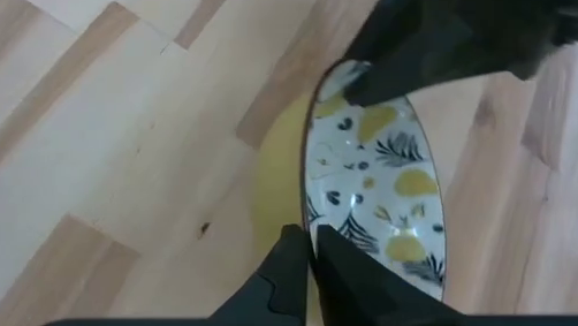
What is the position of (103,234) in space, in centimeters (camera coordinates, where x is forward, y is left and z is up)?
(16.3, 8.3, -3.2)

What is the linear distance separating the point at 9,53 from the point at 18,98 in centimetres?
2.2

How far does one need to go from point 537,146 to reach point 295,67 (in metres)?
0.196

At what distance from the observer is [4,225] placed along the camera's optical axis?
149 millimetres

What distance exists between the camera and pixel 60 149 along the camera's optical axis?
0.164m

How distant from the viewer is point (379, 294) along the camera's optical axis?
6.6cm

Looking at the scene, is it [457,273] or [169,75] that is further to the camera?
[457,273]

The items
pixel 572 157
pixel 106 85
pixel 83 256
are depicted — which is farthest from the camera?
pixel 572 157

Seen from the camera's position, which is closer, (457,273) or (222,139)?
(222,139)

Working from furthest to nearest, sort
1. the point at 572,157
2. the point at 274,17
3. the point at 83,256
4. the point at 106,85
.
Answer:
the point at 572,157, the point at 274,17, the point at 106,85, the point at 83,256

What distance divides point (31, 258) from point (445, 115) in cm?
24.8

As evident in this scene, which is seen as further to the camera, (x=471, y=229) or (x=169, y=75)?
(x=471, y=229)

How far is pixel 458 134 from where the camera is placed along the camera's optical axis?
10.10 inches

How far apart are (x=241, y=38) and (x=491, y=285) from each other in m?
0.215

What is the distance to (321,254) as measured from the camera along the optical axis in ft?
0.291

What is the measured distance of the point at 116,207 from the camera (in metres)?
0.168

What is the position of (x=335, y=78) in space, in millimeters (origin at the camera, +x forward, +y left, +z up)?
(157, -19, 35)

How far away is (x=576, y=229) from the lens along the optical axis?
27.8 cm

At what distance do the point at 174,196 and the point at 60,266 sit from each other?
2.22 inches

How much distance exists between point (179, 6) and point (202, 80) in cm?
4.4

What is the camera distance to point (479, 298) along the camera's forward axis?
0.760ft

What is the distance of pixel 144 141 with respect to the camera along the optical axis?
17.9 centimetres

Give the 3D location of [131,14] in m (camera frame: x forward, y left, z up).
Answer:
(0.191, 0.081, 0.077)
